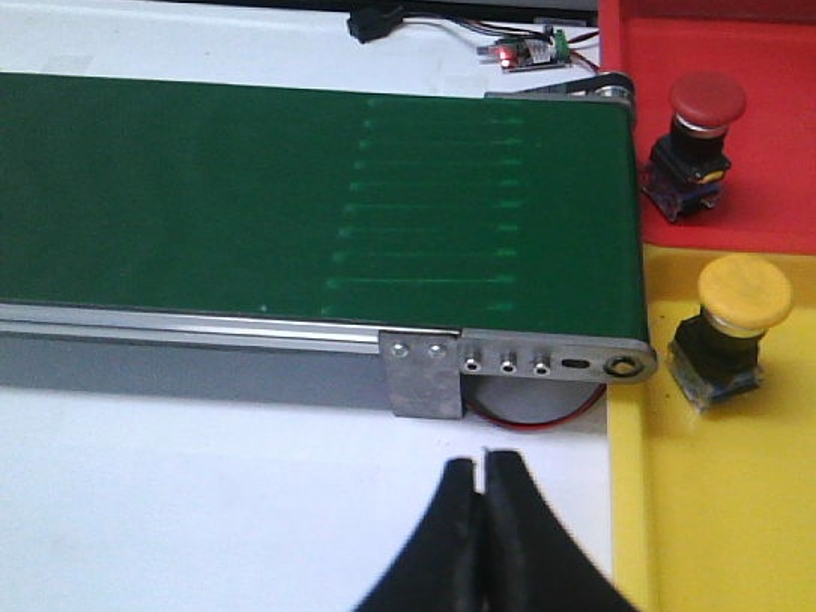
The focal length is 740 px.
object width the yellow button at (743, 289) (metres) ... 0.036
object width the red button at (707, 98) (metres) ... 0.037
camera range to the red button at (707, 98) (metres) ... 0.373
